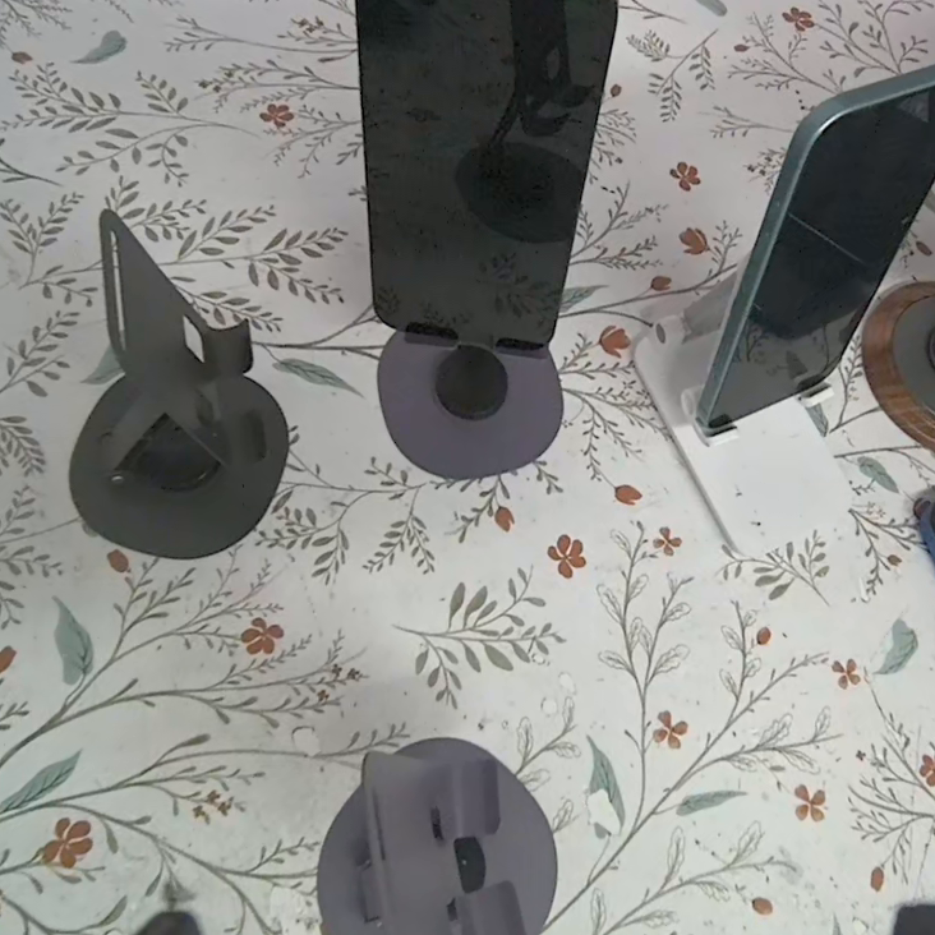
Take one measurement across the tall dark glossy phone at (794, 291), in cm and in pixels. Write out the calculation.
Actual span ≈ 14.8 cm
Opposite edges: (722, 429), (909, 73)
Apparent span = √((909 - 722)² + (429 - 73)²) = 402 px
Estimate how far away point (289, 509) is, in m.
0.358
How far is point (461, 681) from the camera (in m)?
0.343
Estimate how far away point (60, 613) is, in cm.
32.9
